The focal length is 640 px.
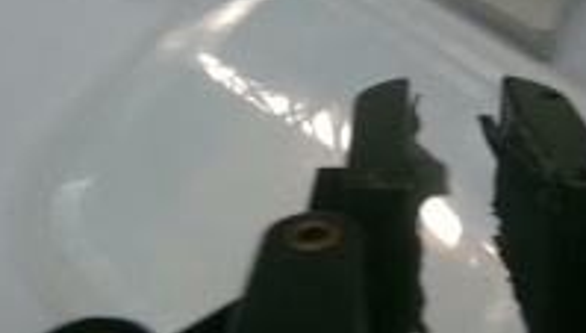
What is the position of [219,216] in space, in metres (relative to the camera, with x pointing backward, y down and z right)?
(-0.232, 0.017, -0.024)

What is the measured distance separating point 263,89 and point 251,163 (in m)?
0.03

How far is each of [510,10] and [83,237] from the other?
17.1 centimetres

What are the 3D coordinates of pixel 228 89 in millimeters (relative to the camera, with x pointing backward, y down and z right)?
(-249, -29, -24)

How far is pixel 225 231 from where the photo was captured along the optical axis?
0.23m

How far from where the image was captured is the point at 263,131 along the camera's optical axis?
0.788 ft

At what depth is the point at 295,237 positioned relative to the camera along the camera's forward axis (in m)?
0.07

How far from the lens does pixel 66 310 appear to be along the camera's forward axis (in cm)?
23.1

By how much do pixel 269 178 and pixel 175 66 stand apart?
0.203 ft

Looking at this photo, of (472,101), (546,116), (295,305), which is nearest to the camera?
(295,305)

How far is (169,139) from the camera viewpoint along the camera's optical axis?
24.6 centimetres

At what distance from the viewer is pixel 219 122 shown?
0.24 metres

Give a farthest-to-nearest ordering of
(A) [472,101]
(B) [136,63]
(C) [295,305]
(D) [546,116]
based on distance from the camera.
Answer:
(B) [136,63] > (A) [472,101] > (D) [546,116] > (C) [295,305]

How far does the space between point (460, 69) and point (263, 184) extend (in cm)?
8.3

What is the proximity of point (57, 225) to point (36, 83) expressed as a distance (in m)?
0.06

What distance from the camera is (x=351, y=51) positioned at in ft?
0.80

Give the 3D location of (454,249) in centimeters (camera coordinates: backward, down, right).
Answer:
(-21.1, 2.7, 5.4)

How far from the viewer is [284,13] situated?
25.6 cm

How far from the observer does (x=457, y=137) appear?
22.3 cm

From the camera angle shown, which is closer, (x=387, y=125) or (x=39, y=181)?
(x=387, y=125)

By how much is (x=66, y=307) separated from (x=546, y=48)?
7.37 inches

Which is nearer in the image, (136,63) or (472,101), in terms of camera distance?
(472,101)

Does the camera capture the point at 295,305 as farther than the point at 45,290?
No
